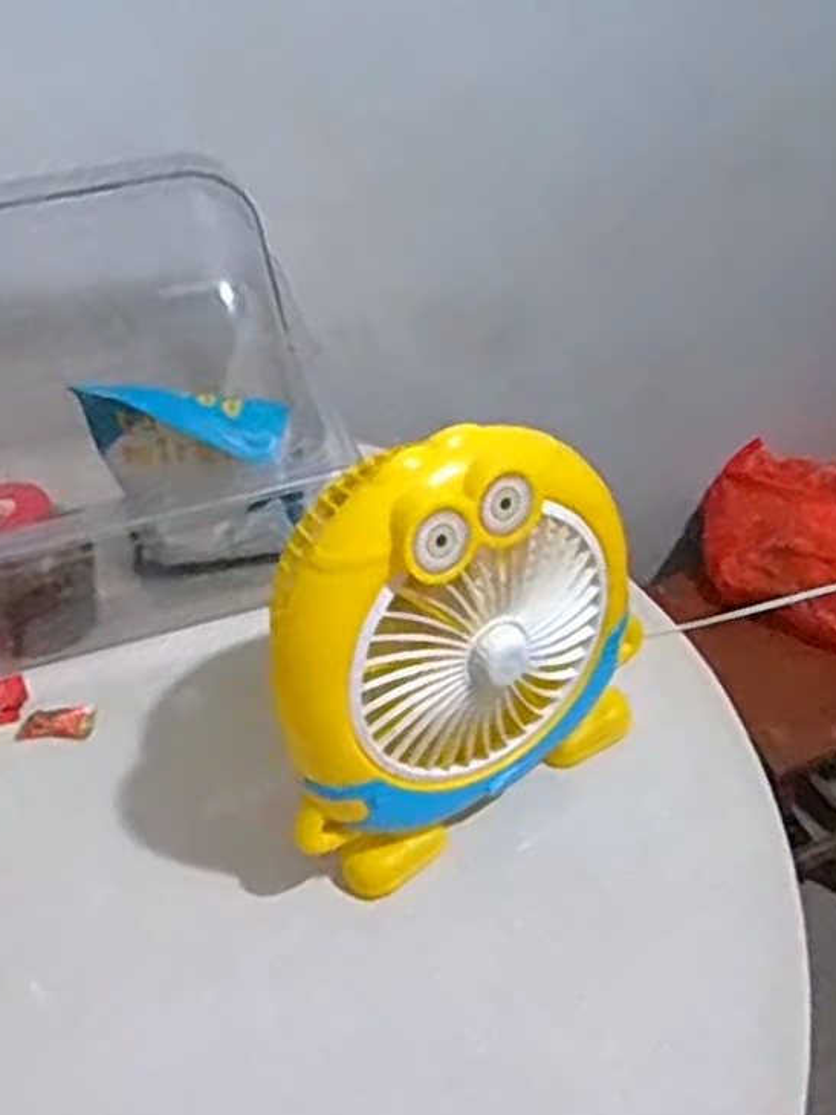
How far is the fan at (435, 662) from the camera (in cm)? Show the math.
Edges: (390, 449), (390, 894)
Real size ≈ 27.7 cm
Size in the image = 894 - 449 = 445 px
Focal length ≈ 1140 px
Depth = focal length × real size / size in the image = 1140 × 27.7 / 445 = 71.0 cm
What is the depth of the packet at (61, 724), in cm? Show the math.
Edges: (21, 723), (95, 723)
Real size ≈ 5.5 cm
Size in the image = 95 - 21 = 74 px
Depth = focal length × real size / size in the image = 1140 × 5.5 / 74 = 84.7 cm
